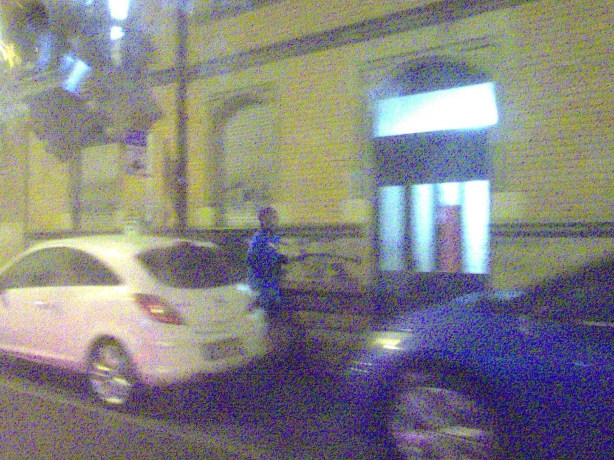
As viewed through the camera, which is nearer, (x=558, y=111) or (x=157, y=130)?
(x=558, y=111)

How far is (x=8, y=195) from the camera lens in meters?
12.3

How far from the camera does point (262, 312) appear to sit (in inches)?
227

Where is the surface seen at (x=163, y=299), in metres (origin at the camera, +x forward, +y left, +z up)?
(4.81, 1.16, -0.55)

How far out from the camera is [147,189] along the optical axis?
32.8 ft

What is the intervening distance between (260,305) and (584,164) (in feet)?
12.4

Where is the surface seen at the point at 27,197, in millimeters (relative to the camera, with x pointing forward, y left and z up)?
(12011, 5895, 674)

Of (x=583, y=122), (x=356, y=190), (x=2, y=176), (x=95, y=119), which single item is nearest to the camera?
(x=583, y=122)

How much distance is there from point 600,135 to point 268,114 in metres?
4.35

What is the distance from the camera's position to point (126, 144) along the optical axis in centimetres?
929

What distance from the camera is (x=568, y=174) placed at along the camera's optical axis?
7.09 meters

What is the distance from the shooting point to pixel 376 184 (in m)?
8.41

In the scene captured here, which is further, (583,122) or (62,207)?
(62,207)

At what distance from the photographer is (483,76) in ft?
25.5

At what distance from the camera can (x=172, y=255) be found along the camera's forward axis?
506 centimetres

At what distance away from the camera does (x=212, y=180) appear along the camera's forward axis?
31.6 ft

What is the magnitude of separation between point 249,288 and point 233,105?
15.4 feet

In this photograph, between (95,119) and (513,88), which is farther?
(95,119)

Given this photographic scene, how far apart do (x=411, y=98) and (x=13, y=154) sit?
8313mm

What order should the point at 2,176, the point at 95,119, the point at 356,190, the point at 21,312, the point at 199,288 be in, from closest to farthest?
the point at 199,288, the point at 21,312, the point at 356,190, the point at 95,119, the point at 2,176

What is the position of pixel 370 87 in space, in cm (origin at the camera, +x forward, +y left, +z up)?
(831, -80, 184)

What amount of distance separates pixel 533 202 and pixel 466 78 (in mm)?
1701

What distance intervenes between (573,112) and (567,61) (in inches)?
21.4
